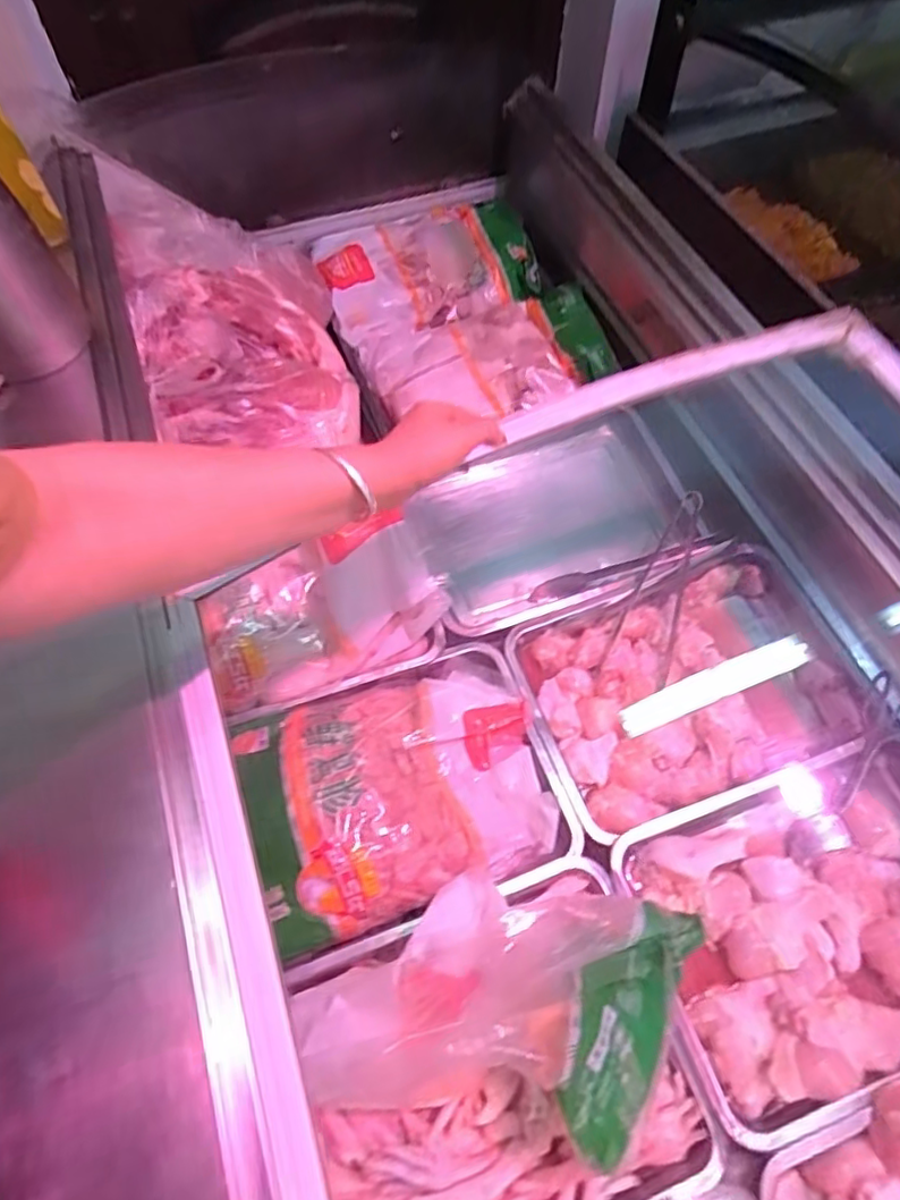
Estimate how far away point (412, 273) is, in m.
1.197
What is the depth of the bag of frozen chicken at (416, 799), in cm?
74.6
